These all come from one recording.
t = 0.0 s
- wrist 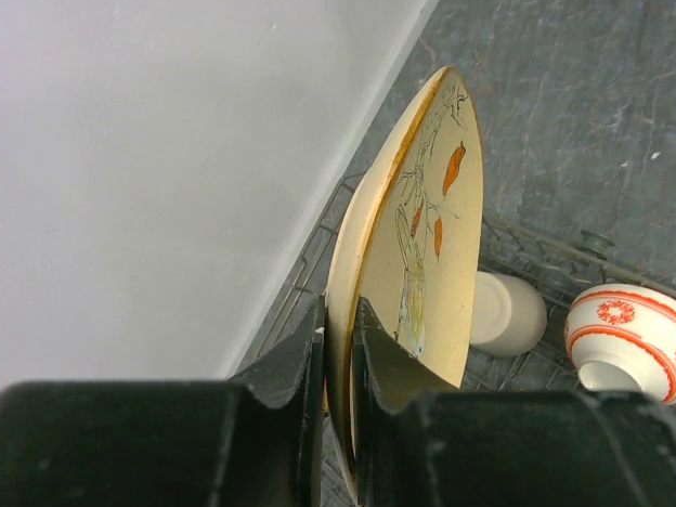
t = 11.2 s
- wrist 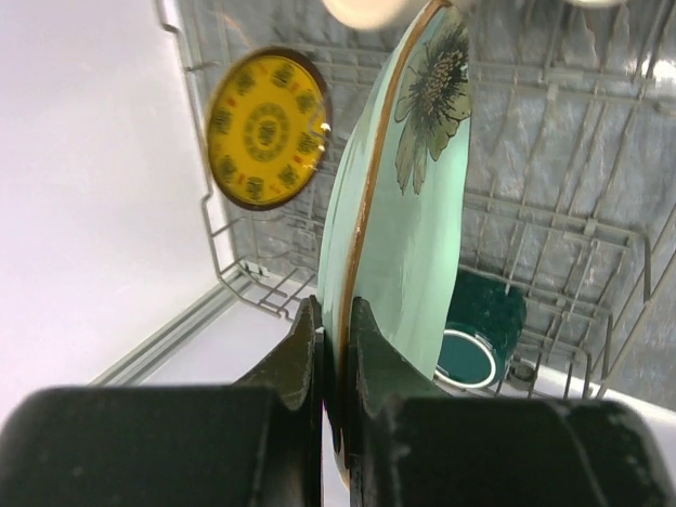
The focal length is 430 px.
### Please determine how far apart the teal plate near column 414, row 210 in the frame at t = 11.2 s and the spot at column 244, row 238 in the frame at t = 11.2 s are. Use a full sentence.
The actual distance between the teal plate near column 414, row 210 in the frame at t = 11.2 s and the spot at column 244, row 238 in the frame at t = 11.2 s is close to 468 millimetres.

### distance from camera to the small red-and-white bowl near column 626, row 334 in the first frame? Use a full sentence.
The depth of the small red-and-white bowl near column 626, row 334 in the first frame is 321 millimetres.

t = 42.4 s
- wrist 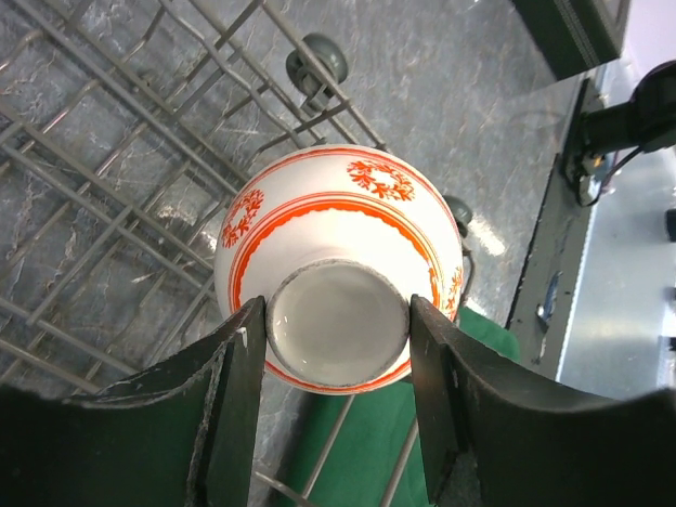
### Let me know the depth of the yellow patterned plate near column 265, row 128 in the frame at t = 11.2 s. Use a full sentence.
The yellow patterned plate near column 265, row 128 in the frame at t = 11.2 s is at a depth of 406 millimetres.

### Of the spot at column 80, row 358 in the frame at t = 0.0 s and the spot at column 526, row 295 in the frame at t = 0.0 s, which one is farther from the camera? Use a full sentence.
Of the pair the spot at column 526, row 295 in the frame at t = 0.0 s and the spot at column 80, row 358 in the frame at t = 0.0 s, the one farther out is the spot at column 80, row 358 in the frame at t = 0.0 s.

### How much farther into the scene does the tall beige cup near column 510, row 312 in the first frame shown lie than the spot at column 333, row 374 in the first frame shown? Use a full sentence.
How much farther the tall beige cup near column 510, row 312 in the first frame shown is than the spot at column 333, row 374 in the first frame shown from the camera: 214 millimetres.

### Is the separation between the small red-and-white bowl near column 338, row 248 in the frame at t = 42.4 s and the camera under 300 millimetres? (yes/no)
yes

